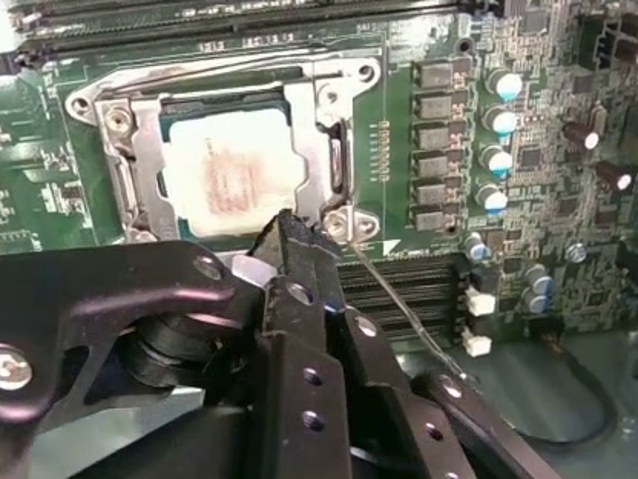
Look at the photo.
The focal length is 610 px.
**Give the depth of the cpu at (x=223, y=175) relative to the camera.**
20.5 centimetres

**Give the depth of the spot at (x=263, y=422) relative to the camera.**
7.8 centimetres

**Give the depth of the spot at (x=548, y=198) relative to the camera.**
23.5 centimetres

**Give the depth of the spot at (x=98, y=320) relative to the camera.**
8.6 centimetres

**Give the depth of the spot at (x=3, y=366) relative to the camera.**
6.5 centimetres

